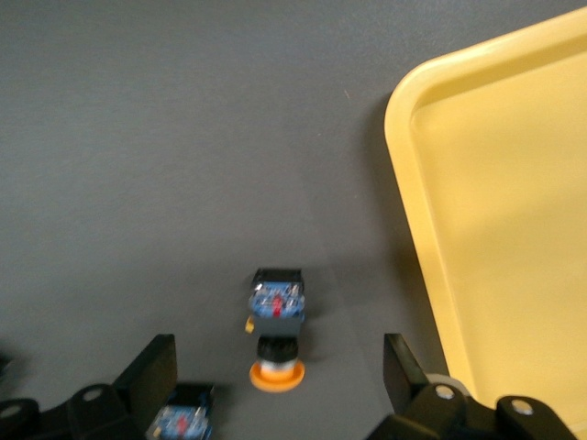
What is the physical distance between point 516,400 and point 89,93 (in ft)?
0.902

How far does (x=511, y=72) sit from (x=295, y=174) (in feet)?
0.506

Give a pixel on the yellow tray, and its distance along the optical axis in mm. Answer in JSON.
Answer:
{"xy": [513, 230], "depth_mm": 252}

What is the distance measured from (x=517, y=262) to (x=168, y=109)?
10.62 inches

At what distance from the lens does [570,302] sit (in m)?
0.265

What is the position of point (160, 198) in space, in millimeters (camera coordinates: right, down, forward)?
(-95, -16, 248)

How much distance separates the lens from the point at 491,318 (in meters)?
0.267

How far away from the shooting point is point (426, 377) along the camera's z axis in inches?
4.58

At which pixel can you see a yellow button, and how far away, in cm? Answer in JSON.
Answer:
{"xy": [276, 335], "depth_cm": 24.1}

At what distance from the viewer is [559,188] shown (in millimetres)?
247

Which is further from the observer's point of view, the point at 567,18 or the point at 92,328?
the point at 92,328

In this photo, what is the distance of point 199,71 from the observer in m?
0.231

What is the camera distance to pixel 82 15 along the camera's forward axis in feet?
0.731

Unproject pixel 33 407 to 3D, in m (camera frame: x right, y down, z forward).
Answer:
(-0.074, 0.052, 0.099)

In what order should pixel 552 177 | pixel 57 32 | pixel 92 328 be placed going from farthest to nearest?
pixel 92 328, pixel 552 177, pixel 57 32

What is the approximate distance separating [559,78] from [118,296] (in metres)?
0.343

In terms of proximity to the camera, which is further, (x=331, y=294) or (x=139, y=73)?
(x=331, y=294)

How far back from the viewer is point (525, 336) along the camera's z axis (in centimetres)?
27.1

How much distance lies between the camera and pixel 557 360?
27.6cm
